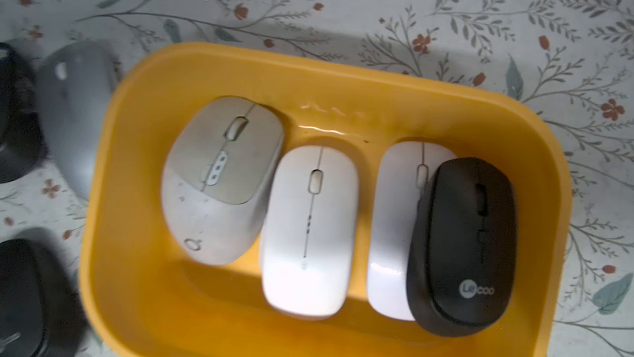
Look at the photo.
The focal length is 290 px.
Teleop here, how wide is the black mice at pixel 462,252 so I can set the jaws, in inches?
2.3 inches.
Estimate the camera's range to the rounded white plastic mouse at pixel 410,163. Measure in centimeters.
19.4 centimeters.
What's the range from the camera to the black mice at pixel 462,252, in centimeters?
16.1 centimeters.
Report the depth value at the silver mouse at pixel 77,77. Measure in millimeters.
211 millimeters.
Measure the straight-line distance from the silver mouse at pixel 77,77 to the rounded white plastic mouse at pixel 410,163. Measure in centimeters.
24.3 centimeters.
